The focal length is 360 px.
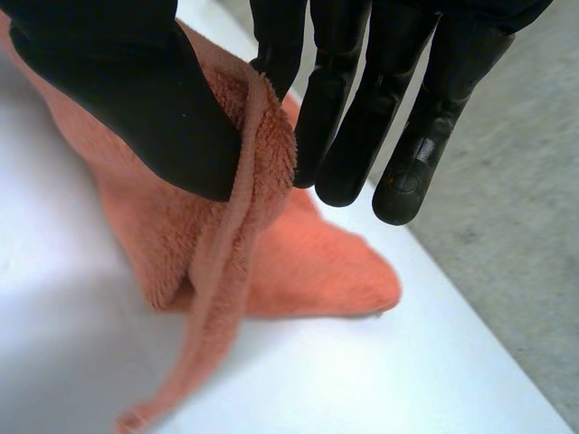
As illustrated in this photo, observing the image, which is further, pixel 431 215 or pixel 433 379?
pixel 431 215

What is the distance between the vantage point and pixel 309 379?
257mm

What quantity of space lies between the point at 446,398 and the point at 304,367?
0.637ft

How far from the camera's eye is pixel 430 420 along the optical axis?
31.5cm

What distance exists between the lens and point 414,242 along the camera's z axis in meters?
0.617

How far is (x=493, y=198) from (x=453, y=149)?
0.331 ft

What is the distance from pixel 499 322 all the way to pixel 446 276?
106mm

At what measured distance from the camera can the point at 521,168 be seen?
540mm

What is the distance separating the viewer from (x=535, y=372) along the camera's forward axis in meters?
0.554

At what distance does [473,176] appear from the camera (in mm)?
578

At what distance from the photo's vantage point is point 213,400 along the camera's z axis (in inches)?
8.01

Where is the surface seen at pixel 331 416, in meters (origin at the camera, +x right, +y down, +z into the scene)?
(0.031, 0.140, 0.244)

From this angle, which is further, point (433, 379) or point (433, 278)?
point (433, 278)

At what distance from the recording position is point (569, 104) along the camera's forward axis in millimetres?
501

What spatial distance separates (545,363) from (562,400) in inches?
2.22

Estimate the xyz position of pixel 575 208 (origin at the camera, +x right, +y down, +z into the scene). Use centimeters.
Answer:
(41.7, -0.8, 50.8)

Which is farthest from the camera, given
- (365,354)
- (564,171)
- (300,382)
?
(564,171)

